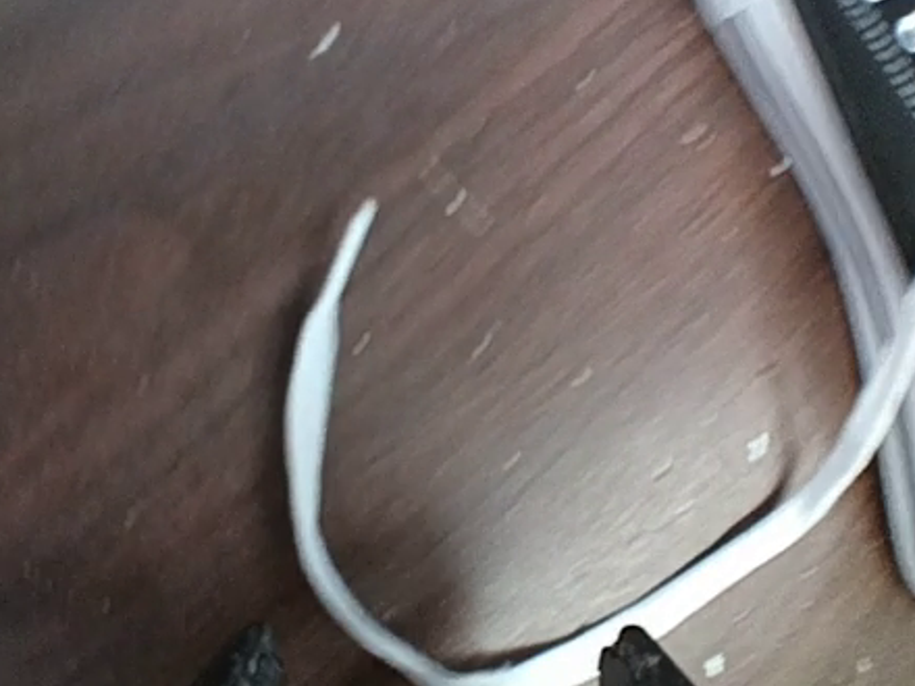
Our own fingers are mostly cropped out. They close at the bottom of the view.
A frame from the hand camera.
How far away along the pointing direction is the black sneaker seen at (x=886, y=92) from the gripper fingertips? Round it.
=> Estimated 8cm.
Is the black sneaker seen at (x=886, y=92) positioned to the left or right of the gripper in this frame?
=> Looks like right.
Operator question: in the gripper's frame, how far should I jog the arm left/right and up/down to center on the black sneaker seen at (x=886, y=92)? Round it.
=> Move 11cm to the right and 7cm up.
